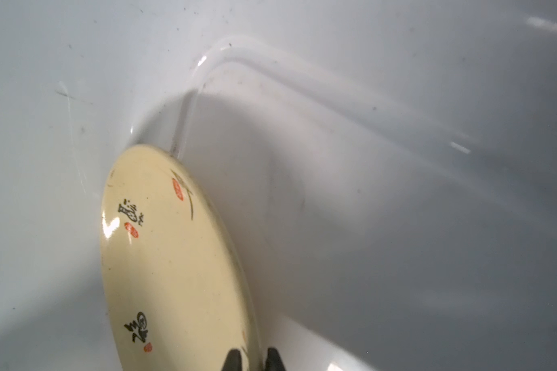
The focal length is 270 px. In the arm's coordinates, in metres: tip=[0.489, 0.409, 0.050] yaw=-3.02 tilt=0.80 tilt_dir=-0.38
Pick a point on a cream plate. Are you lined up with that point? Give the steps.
Cream plate: pixel (173, 273)
Spot straight below the gripper: (278, 337)
Gap right in the picture ~ -0.058 m
Gap up in the picture ~ 0.013 m
Picture right, in the arm's axes = (cos(yaw), sin(yaw)) = (cos(-3.02), sin(-3.02)) = (-0.993, -0.121)
Picture up, in the arm's axes = (-sin(yaw), cos(yaw)) = (0.121, -0.993)
Move = gap right * picture right + gap up * picture up = -0.058 * (-0.993, -0.121) + 0.013 * (0.121, -0.993) = (0.059, -0.006) m
New position = tip + move = (0.489, 0.409) + (0.059, -0.006) = (0.548, 0.403) m
Length of the move = sqrt(0.059**2 + (-0.006)**2) = 0.059 m
Lined up (within 0.02 m)? 0.059 >= 0.02, so no
